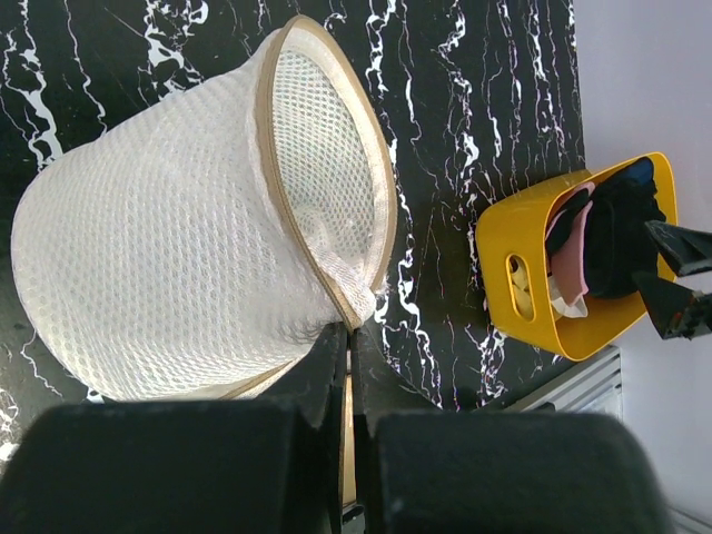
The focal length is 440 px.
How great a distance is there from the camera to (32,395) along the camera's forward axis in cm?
32.8

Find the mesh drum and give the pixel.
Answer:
(156, 234)

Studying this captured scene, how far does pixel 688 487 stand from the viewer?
0.750 metres

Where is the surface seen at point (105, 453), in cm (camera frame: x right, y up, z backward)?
(-1.9, -1.4, -3.2)

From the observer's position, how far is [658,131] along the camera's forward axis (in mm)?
649

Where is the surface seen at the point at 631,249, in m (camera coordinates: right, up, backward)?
(0.356, 0.028, -0.560)

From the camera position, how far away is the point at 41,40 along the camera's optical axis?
31.5cm

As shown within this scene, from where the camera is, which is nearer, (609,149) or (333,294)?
(333,294)

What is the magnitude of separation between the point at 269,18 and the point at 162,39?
0.337 ft

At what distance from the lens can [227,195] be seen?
132mm

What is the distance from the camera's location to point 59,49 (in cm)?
32.1

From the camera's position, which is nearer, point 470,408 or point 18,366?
point 18,366

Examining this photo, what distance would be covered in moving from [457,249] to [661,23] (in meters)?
0.451

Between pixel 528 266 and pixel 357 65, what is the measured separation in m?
0.287

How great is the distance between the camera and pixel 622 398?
31.86 inches

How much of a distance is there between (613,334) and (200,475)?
2.078 ft

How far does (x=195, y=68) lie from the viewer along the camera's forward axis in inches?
14.68

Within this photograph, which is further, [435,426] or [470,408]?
[470,408]
